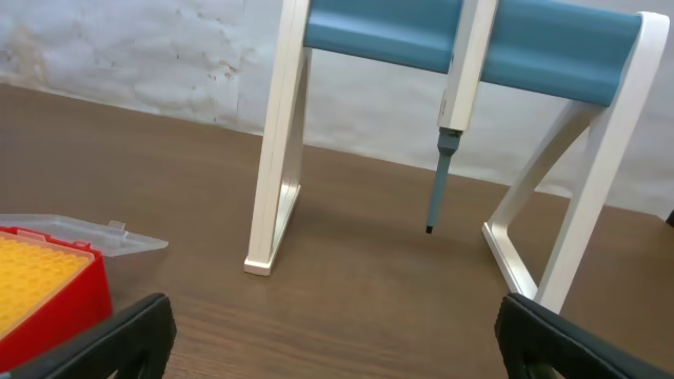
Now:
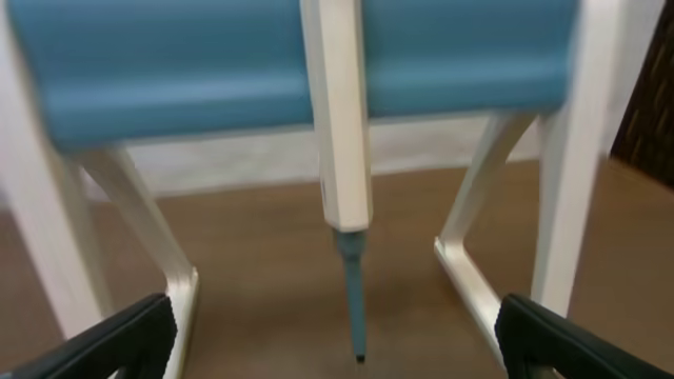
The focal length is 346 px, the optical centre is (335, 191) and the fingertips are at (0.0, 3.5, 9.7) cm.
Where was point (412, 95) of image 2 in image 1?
[513, 69]
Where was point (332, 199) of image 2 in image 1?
[449, 109]
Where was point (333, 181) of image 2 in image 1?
[454, 97]
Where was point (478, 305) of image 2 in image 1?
[510, 266]
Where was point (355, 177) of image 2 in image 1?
[468, 101]
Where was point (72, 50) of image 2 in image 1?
out of view
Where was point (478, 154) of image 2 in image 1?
[536, 153]
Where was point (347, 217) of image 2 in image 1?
[455, 121]
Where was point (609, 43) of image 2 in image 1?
[651, 68]
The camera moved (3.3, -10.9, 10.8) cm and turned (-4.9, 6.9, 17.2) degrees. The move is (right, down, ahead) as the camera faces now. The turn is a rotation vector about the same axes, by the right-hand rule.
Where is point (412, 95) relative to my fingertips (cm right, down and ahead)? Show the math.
In image 1: (513, 69)
Lens distortion: small
Without the rotation = (513, 69) rotated by (4.9, -6.9, -17.2) degrees = (422, 0)
Shift in y = 0 - 95 = -95 px
Pixels from centre = 0 - 191 = -191 px
Depth = (focal length * move down - pixels from centre * move ahead) / shift = (346 * (-10.9) - (-191) * 10.8) / (-95) = (-3771.4 - (-2062.8)) / (-95) = -1708.6 / (-95) = 18.0 cm
Right of the camera = (x - centre x) * depth / focal length = (412 - 335) * 18.0 / 346 = 4.0 cm
Down from the camera = (y - centre y) * depth / focal length = (95 - 191) * 18.0 / 346 = -5.0 cm
Offset = (right, down, depth) - fingertips = (4.0, -5.0, 18.0) - (0.0, 3.5, 9.7) = (4.0, -8.5, 8.3) cm
Is that point where the fingertips would close? no
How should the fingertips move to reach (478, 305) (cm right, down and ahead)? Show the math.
In image 1: (510, 266)
Lens distortion: small
Without the rotation = (510, 266) rotated by (4.9, -6.9, -17.2) degrees = (469, 187)
Shift in y = 187 - 305 = -118 px
Pixels from centre = 187 - 191 = -4 px
Depth = (focal length * move down - pixels from centre * move ahead) / shift = (346 * (-10.9) - (-4) * 10.8) / (-118) = (-3771.4 - (-43.2)) / (-118) = -3728.2 / (-118) = 31.6 cm
Right of the camera: about 13.2 cm
Down from the camera: about 10.5 cm
Offset = (right, down, depth) - fingertips = (13.2, 10.5, 31.6) - (0.0, 3.5, 9.7) = (13.2, 7.0, 21.9) cm
Is that point where the fingertips would close? no
